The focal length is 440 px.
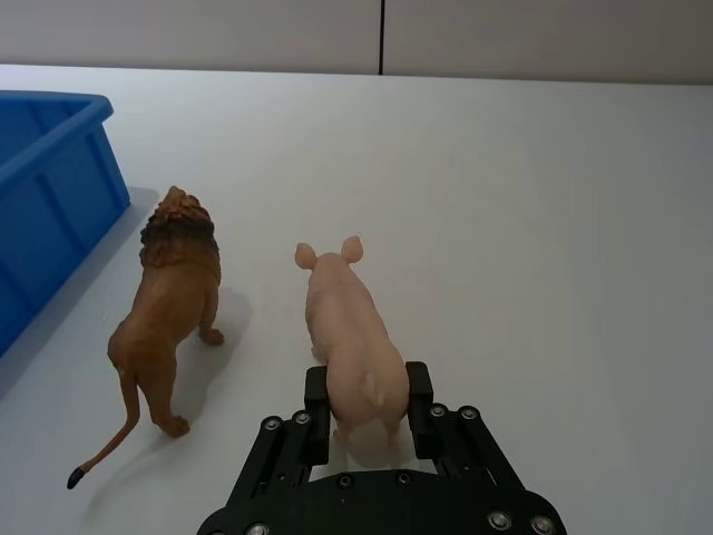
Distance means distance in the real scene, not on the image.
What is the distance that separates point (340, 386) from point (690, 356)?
0.590 feet

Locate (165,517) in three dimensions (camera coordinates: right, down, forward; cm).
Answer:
(-6.9, 9.1, 15.9)

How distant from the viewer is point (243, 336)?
0.733ft

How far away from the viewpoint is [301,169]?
34.4 cm

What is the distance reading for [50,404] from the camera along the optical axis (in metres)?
0.193

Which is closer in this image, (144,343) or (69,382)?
(144,343)

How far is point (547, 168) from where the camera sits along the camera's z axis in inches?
13.53

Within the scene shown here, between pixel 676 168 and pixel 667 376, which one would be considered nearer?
pixel 667 376

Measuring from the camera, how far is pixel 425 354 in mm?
215

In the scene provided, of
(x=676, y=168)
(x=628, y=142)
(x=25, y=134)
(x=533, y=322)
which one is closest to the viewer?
(x=533, y=322)

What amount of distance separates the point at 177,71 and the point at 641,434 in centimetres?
55.0

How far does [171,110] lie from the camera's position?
42.6 cm

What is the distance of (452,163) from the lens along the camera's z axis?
1.153 feet

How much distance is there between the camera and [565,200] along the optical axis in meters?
0.312

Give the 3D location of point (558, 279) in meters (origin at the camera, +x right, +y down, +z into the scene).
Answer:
(0.118, 0.006, 0.253)

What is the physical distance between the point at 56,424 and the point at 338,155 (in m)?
0.263

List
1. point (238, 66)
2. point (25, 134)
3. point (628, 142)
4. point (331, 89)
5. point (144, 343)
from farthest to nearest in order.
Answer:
1. point (238, 66)
2. point (331, 89)
3. point (628, 142)
4. point (25, 134)
5. point (144, 343)

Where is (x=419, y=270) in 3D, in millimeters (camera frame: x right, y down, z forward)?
(38, 1, 260)

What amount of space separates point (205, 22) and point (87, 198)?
1.058 ft

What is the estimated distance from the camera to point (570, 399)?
0.196 meters

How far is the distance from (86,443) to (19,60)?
557mm

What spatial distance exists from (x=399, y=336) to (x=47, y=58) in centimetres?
57.0

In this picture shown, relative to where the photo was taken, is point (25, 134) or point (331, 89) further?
point (331, 89)
